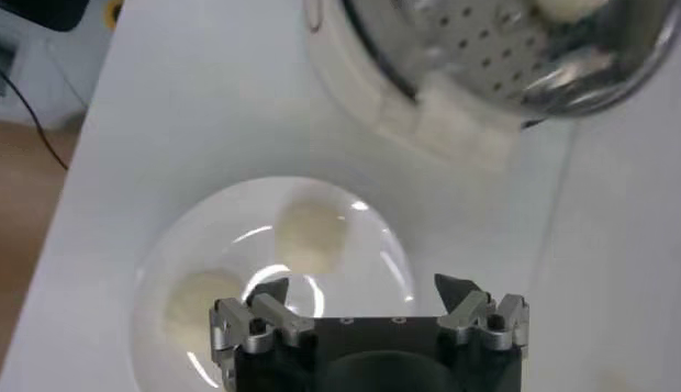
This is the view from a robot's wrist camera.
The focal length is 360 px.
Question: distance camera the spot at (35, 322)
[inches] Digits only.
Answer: 14.0

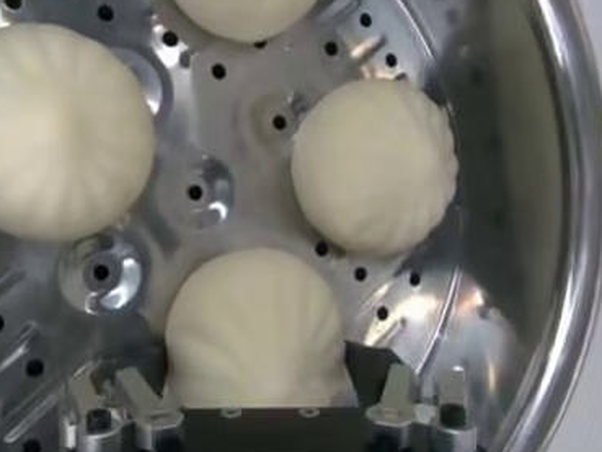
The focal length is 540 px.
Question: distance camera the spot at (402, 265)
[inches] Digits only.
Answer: 9.8

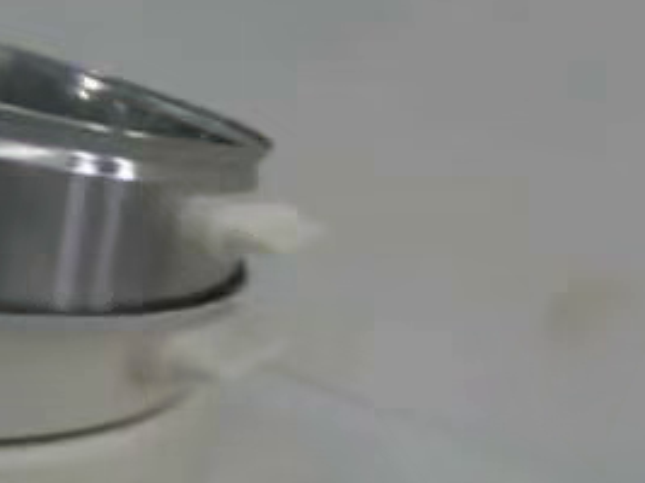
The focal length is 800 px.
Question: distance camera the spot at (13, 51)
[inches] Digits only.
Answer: 21.5

